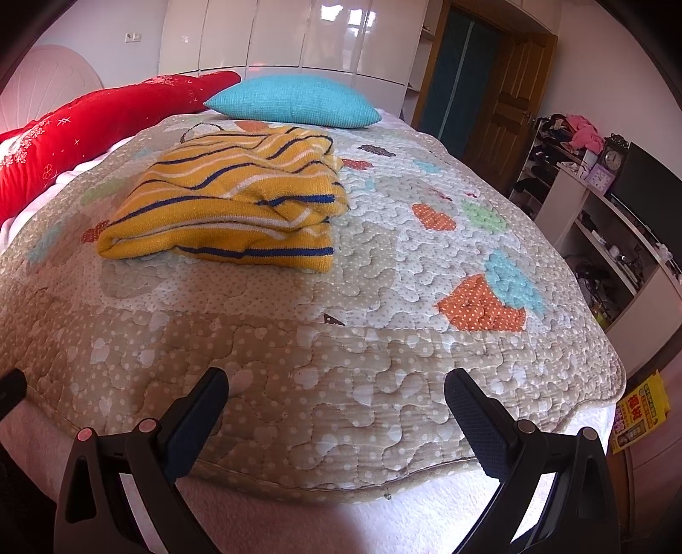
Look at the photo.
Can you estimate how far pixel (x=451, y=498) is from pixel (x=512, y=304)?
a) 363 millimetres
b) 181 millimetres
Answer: b
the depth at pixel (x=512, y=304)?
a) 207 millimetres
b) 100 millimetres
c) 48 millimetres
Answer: a
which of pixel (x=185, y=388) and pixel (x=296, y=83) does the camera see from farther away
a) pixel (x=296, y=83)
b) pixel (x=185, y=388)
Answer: a
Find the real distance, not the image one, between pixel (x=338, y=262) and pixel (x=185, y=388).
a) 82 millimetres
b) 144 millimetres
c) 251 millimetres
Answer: b
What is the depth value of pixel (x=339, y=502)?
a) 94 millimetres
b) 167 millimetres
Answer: a
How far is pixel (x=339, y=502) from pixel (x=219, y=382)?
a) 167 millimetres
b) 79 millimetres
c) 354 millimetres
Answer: b
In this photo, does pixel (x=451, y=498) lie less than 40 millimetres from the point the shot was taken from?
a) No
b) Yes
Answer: a
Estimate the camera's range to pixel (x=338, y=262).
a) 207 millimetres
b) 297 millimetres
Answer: a
